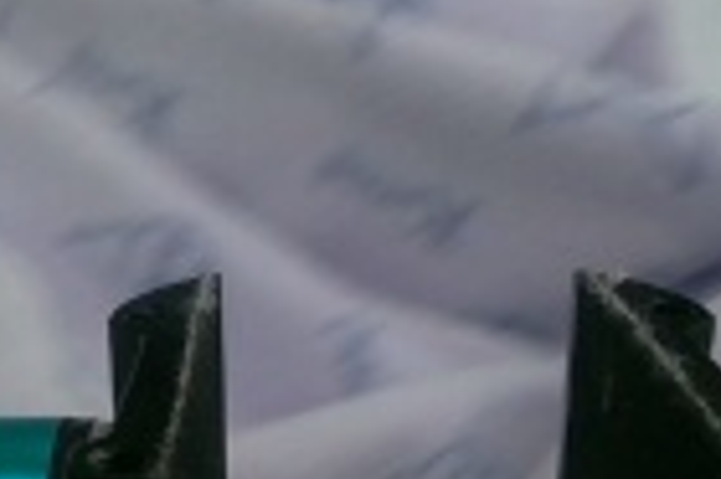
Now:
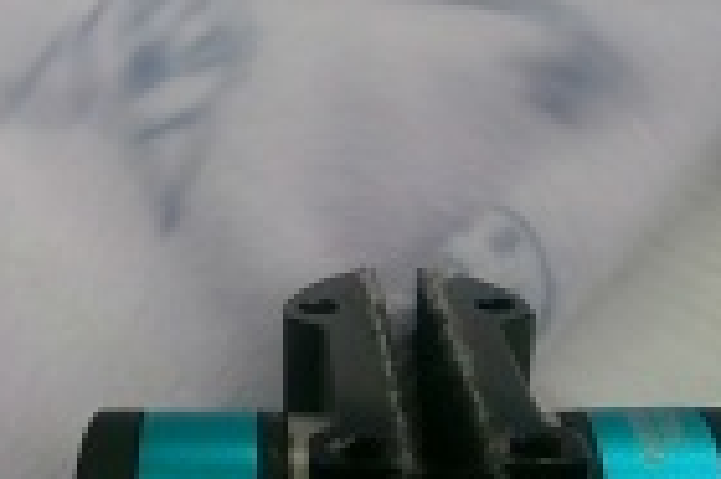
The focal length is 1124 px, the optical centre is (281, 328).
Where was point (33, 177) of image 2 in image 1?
out of view
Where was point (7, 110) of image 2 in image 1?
out of view
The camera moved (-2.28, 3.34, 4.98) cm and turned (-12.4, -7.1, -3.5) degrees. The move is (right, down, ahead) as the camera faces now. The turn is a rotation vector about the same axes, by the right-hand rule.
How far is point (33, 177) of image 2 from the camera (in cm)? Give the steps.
Same point in image 1: out of view, so can't triangulate
Estimated depth ≈ 10.9 cm
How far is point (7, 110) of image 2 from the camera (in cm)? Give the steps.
Same point in image 1: out of view, so can't triangulate
Estimated depth ≈ 11.3 cm
